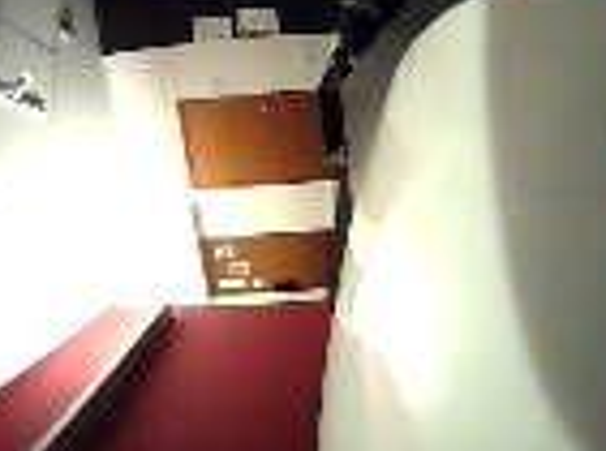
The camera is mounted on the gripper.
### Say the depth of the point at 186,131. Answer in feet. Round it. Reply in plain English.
The point at 186,131 is at a depth of 13 feet.

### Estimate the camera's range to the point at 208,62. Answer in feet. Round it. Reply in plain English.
The point at 208,62 sits 12 feet from the camera.

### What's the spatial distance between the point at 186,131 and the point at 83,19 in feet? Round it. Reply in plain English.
The point at 186,131 and the point at 83,19 are 6 feet apart.

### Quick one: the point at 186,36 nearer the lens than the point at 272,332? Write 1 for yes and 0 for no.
0

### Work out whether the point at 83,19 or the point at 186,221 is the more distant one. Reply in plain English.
For the point at 83,19 versus the point at 186,221, the deeper object is the point at 186,221.

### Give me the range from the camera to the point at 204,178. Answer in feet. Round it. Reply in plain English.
The point at 204,178 sits 14 feet from the camera.

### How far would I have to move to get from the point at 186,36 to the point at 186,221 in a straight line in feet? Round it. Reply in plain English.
The Euclidean distance from the point at 186,36 to the point at 186,221 measures 8 feet.

